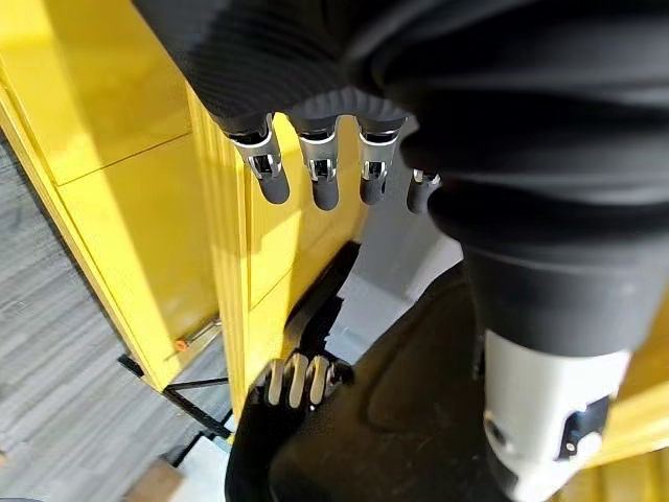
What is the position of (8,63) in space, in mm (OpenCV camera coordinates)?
(-401, -248, 386)

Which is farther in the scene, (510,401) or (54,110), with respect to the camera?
(54,110)

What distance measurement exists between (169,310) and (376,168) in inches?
34.76

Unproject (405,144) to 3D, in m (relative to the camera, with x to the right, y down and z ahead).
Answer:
(0.013, -0.026, 0.068)

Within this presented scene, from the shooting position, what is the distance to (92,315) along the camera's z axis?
94.1cm

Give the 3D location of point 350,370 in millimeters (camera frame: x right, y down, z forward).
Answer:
(7, 82, 265)

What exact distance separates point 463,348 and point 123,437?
63.14 inches

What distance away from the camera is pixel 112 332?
3.397 feet

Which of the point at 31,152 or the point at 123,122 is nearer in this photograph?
the point at 31,152

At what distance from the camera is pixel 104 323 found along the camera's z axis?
38.94 inches

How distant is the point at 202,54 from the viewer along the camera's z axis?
0.07 meters

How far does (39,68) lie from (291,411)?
53.0 cm

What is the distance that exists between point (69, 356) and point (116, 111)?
0.76 m

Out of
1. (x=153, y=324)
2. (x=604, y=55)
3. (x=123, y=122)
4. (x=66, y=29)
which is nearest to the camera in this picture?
(x=604, y=55)

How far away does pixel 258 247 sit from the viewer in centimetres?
32.7

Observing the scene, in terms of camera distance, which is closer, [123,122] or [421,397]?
[421,397]

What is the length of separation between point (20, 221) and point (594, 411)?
947 millimetres

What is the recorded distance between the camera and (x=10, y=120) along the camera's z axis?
41.4 centimetres

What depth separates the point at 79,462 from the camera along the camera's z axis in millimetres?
1150

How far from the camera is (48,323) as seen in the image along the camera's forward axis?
82.7cm

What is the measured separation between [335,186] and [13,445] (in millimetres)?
1235

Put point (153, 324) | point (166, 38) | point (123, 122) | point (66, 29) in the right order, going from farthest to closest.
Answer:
point (153, 324), point (123, 122), point (66, 29), point (166, 38)

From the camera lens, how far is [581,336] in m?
0.06
